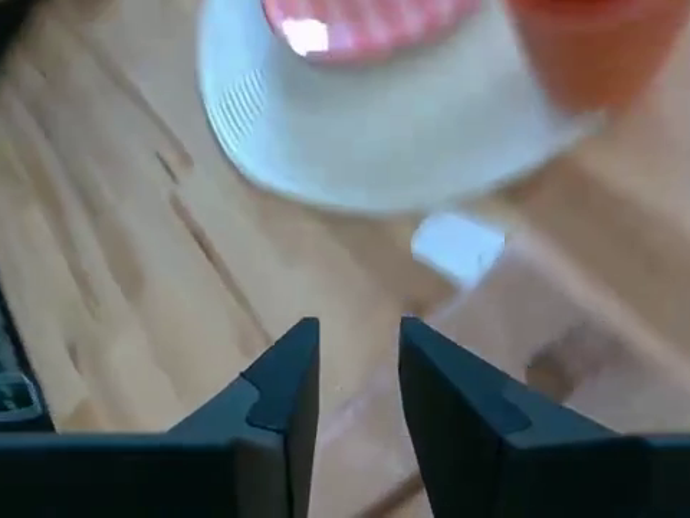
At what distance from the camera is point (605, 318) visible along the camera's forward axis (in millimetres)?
243

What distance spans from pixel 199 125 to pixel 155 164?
0.057 meters

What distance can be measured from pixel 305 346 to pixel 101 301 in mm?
395

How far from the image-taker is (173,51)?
0.436 m

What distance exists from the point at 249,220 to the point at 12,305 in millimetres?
321

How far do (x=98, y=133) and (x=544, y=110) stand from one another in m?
0.418

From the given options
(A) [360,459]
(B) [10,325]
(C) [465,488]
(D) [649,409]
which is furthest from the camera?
(B) [10,325]

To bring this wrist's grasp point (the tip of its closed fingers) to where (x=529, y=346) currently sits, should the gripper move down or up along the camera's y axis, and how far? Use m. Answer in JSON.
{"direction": "down", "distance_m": 0.028}

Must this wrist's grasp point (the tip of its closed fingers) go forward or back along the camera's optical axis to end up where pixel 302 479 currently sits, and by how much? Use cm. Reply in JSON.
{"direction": "back", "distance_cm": 3.6}

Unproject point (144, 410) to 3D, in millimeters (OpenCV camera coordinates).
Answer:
(-163, 123, 369)

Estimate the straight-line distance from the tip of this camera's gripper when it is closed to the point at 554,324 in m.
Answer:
0.178

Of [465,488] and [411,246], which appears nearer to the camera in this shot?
[465,488]

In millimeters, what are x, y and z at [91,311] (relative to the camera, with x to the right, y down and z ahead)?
(-236, 49, 420)

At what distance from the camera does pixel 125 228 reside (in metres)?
0.420

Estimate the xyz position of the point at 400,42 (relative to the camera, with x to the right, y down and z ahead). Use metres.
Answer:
(0.036, -0.143, 0.310)

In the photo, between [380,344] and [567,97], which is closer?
[567,97]

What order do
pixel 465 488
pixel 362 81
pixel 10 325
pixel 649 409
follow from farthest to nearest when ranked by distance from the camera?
pixel 10 325, pixel 362 81, pixel 649 409, pixel 465 488

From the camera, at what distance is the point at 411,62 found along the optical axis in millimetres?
315

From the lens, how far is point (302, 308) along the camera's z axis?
321 millimetres

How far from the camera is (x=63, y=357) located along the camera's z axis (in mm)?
426

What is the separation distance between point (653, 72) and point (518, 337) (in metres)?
0.148

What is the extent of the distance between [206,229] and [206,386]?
0.405 ft

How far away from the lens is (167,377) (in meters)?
0.365

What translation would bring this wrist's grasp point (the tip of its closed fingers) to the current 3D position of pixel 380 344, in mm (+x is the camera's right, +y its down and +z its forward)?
(17, 34, 183)

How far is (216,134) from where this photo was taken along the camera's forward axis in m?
0.390

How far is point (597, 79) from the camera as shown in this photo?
0.227 m

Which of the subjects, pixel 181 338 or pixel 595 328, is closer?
pixel 595 328
